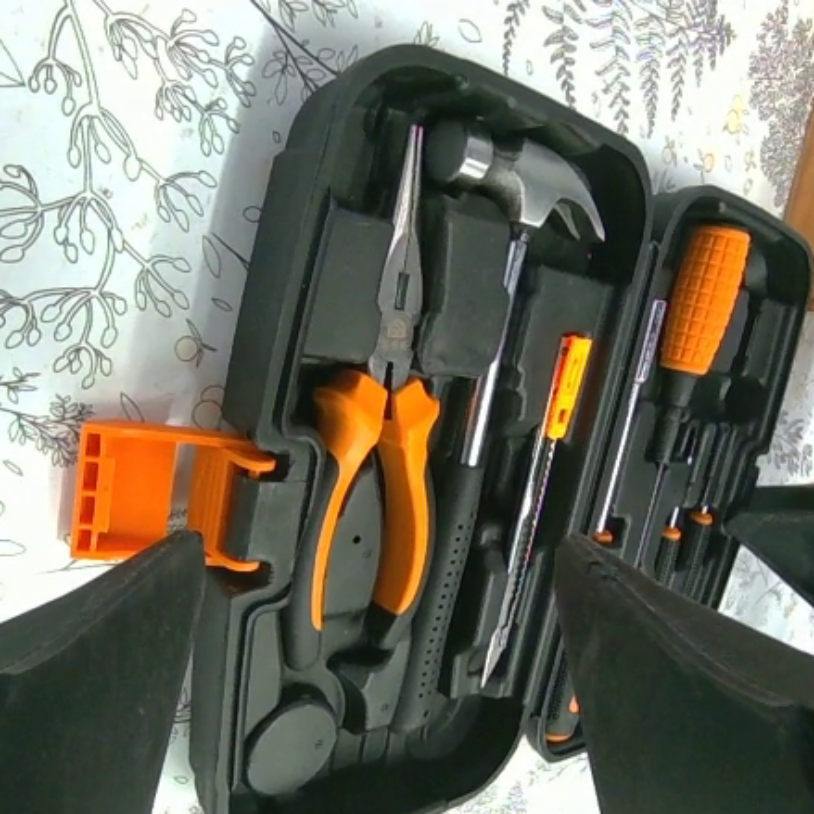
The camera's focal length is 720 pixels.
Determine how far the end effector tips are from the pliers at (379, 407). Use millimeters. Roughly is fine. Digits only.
69
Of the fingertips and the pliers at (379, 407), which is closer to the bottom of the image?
the fingertips
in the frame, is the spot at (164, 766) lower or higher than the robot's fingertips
lower
